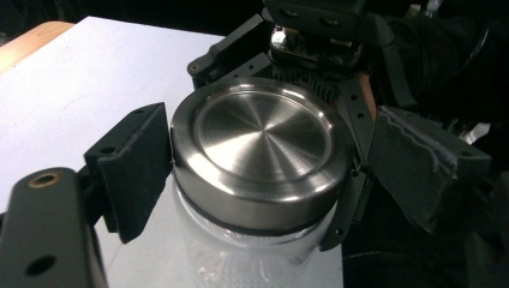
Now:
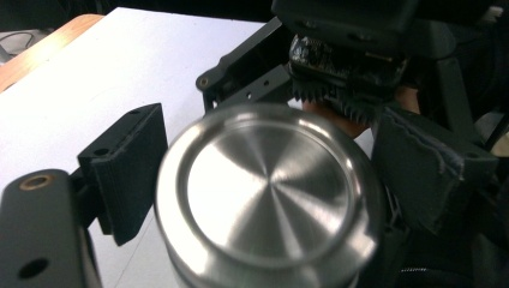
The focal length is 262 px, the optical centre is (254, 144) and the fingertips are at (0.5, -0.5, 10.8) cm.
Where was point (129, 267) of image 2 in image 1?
[112, 265]
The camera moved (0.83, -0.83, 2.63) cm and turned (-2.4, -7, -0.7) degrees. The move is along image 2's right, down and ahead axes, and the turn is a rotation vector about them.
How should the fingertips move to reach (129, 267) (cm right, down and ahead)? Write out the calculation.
Match in image 1: (112, 265)
Lens distortion: small
Without the rotation = (112, 265) rotated by (2.4, 7, 0.7) degrees = (152, 244)
Disparity in x = 152 − 129 = 23 px
Pixels from centre = 152 − 254 = -102 px
Depth = (focal length × move right − pixels from centre × move ahead) ÷ disparity = (262 × 0.83 − (-102) × 2.63) ÷ 23 = (217.46 − (-268.26)) ÷ 23 = 485.72 ÷ 23 = 21.1 cm
Right of the camera ≈ -10.2 cm
Down from the camera ≈ 10.0 cm
Offset = (right, down, depth) − fingertips = (-10.2, 10.0, 21.1) − (0.5, -0.5, 10.8) = (-10.7, 10.5, 10.3) cm
Would closing now pinch that exact spot? no
